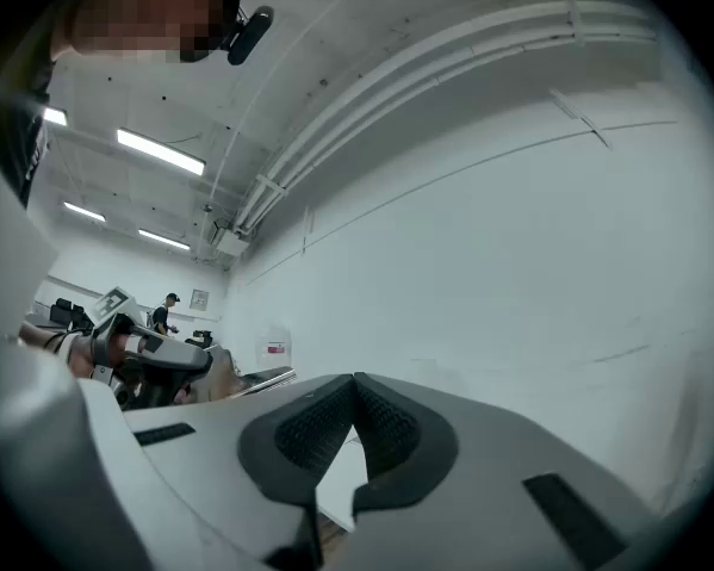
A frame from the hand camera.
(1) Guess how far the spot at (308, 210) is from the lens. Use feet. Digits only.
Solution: 7.5
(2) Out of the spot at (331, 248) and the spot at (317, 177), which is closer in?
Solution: spot at (331, 248)
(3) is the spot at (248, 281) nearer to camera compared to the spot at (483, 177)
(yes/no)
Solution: No.
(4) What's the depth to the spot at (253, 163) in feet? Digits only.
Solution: 8.4
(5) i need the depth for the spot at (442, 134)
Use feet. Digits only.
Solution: 3.7
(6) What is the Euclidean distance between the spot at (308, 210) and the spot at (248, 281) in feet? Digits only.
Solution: 7.3
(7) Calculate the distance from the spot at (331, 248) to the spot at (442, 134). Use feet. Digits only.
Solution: 4.6
